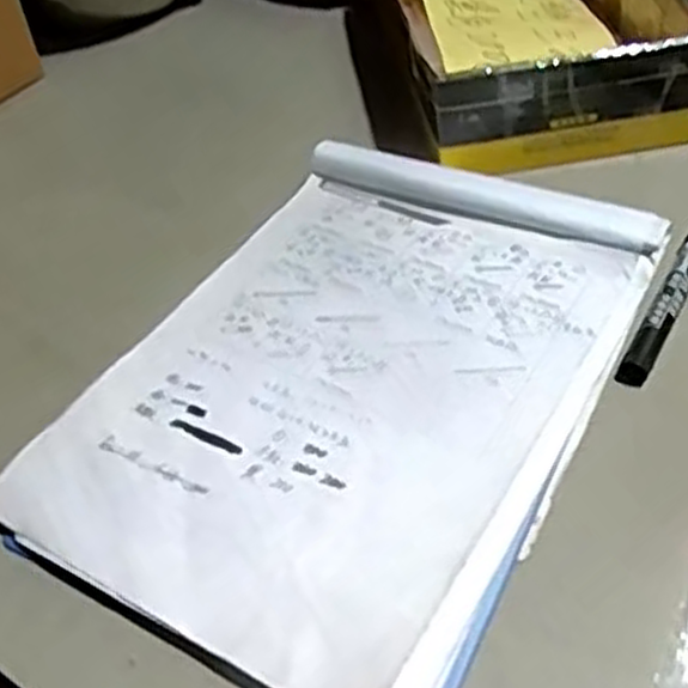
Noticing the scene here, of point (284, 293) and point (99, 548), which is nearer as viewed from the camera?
point (99, 548)

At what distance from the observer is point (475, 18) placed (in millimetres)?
676

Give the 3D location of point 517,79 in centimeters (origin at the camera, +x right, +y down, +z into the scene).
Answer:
(10.2, -15.6, 52.9)

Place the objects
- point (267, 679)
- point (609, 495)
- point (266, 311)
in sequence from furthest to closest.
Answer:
point (266, 311) > point (609, 495) > point (267, 679)

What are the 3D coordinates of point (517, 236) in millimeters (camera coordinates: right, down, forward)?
(98, -61, 517)

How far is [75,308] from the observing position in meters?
0.801

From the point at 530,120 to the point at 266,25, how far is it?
324 millimetres

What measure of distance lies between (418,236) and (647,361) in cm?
14.9

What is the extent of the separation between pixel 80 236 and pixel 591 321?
46.8cm

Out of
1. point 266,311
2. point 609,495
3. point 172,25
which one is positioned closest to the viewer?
point 609,495

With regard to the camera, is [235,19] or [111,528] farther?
[235,19]

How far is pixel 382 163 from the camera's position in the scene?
565mm

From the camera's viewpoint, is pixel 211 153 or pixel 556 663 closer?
pixel 556 663

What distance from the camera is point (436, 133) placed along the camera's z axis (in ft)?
1.819

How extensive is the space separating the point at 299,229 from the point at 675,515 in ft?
0.861

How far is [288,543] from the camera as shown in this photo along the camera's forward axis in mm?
406

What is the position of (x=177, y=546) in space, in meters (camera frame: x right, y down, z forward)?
(-0.072, 0.086, 0.412)

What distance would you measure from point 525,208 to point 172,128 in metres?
0.375

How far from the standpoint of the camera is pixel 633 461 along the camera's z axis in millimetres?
421

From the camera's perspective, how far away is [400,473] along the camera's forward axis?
420 millimetres

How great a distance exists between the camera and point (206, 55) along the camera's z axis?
30.86 inches

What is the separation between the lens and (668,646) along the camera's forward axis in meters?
0.361

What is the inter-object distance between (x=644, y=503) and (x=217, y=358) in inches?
8.70
